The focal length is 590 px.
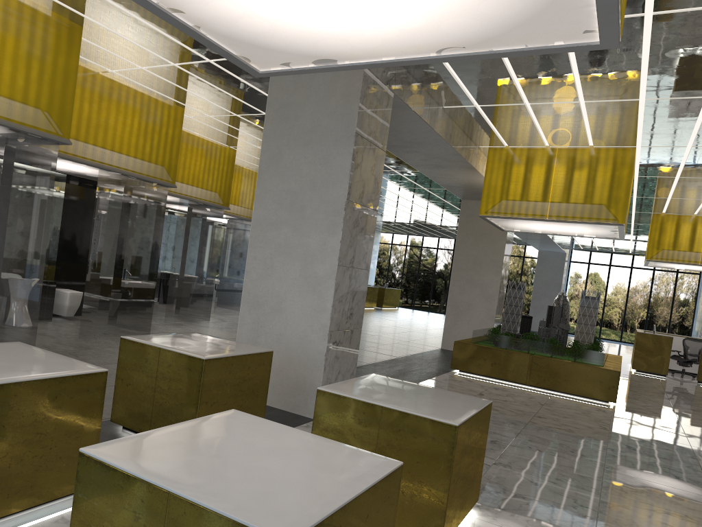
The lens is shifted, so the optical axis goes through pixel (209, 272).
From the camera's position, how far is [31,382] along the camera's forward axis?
14.8 feet

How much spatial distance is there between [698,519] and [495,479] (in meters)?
2.18

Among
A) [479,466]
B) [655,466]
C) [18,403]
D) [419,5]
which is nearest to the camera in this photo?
[419,5]

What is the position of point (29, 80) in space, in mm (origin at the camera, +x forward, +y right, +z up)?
(9425, -2883, 3087)

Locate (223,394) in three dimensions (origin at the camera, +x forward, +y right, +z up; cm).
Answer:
(676, 17, -141)

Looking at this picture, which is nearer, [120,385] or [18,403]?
[18,403]

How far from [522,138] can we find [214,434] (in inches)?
514

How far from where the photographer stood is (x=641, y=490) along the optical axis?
747 cm

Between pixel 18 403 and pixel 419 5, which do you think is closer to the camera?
pixel 419 5

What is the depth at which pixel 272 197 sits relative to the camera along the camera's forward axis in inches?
374

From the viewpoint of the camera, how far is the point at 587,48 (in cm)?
426

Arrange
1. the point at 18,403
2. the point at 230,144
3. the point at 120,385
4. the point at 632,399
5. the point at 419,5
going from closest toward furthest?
1. the point at 419,5
2. the point at 18,403
3. the point at 120,385
4. the point at 632,399
5. the point at 230,144

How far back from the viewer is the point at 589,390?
45.1ft

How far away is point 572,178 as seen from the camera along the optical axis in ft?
45.4

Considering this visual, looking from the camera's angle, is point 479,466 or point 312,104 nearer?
point 479,466

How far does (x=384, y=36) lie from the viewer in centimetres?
459

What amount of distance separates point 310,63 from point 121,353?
3.91 meters

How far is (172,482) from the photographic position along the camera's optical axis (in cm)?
286

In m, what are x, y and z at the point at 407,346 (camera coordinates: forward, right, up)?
(20.33, 6.90, -2.56)

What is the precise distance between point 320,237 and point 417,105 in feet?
12.5

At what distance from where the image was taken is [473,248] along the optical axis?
20.5m

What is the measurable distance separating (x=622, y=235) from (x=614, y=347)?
2272 centimetres

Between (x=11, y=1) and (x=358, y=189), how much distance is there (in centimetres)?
606
